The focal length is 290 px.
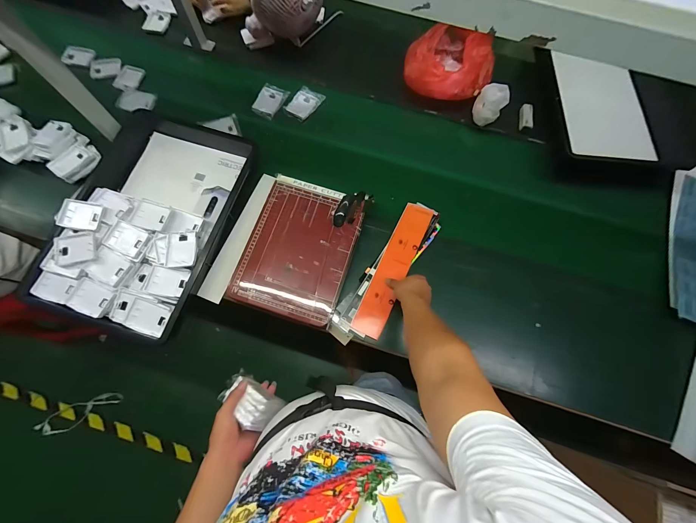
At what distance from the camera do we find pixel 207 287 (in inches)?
29.45

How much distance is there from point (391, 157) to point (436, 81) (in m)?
0.248

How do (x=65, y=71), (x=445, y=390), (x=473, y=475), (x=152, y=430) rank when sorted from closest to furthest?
1. (x=473, y=475)
2. (x=445, y=390)
3. (x=65, y=71)
4. (x=152, y=430)

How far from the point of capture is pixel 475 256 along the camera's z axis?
91.8cm

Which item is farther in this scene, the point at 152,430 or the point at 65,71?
the point at 152,430

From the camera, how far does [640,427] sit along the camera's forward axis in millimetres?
731

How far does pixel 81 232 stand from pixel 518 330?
1.121 metres

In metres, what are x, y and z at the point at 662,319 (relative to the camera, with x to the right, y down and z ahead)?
(0.853, 0.156, 0.794)

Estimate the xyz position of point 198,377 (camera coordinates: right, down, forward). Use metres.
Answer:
(-0.724, 0.561, 1.418)

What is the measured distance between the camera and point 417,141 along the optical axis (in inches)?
37.86

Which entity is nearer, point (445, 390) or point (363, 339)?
point (445, 390)

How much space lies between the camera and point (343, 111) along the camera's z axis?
93.7 centimetres

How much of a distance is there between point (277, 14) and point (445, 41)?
0.539 metres

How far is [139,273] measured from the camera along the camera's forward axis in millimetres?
713

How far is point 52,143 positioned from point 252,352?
112.5 cm

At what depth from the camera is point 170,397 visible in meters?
1.353

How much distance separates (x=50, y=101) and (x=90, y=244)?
51.2 centimetres

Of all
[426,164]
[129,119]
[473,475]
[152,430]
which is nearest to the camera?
[473,475]

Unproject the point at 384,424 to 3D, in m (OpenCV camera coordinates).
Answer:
(0.048, 0.217, 0.392)

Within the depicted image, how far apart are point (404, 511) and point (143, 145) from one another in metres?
1.022

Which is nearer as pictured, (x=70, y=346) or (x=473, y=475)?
(x=473, y=475)

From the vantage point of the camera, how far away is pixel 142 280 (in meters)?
0.712

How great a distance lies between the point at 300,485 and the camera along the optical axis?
267mm
